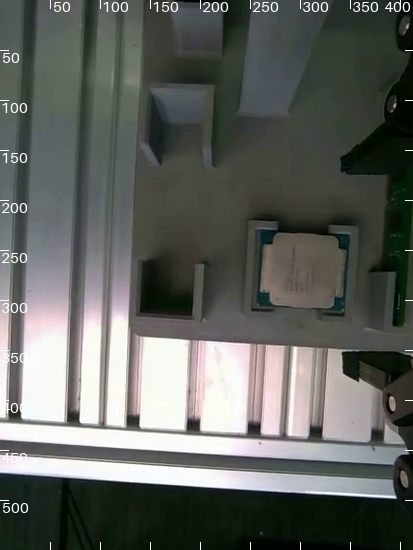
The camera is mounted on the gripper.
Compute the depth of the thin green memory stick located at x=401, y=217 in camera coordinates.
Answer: approx. 0.220m
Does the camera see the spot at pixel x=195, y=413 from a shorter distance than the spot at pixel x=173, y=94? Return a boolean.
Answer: false
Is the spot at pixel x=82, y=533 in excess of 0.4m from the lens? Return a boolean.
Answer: true
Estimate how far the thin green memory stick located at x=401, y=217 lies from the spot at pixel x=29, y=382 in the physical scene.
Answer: approx. 0.255m
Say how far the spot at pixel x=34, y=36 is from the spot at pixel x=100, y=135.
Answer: approx. 0.080m
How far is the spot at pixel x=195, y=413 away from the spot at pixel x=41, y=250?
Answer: approx. 0.148m
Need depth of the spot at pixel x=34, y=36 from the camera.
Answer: approx. 0.251m
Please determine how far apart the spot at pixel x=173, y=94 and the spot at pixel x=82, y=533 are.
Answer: approx. 1.187m
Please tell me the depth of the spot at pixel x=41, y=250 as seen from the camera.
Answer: approx. 0.248m
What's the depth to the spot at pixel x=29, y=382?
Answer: approx. 0.248m
